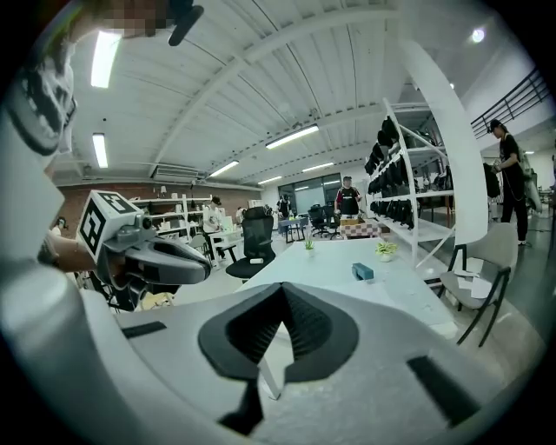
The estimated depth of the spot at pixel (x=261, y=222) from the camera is 1.82 m.
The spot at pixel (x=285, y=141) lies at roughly 2.61 m from the camera.
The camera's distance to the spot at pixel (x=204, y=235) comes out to 2.75 m.
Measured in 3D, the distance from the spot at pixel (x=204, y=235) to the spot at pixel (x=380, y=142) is 3.54 m.
